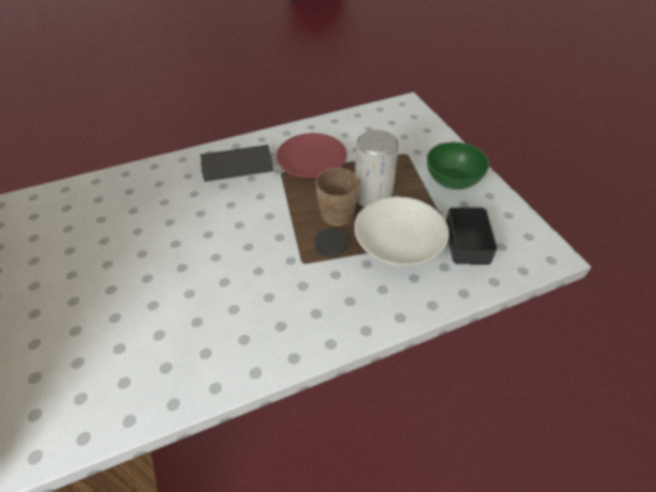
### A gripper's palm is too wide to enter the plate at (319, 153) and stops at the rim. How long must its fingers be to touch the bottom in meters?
0.015

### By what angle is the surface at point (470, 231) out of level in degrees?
0

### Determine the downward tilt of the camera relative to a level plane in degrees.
49

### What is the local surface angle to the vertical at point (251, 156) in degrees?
89

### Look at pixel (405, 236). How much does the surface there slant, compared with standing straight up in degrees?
90

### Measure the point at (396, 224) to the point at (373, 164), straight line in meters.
0.112

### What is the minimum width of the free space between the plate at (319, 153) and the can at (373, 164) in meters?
0.050

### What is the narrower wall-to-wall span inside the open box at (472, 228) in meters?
0.057

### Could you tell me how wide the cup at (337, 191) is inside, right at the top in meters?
0.066

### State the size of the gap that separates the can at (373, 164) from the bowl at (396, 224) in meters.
0.008

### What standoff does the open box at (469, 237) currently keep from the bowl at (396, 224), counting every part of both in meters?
0.008

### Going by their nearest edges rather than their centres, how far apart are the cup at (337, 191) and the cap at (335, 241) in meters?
0.014

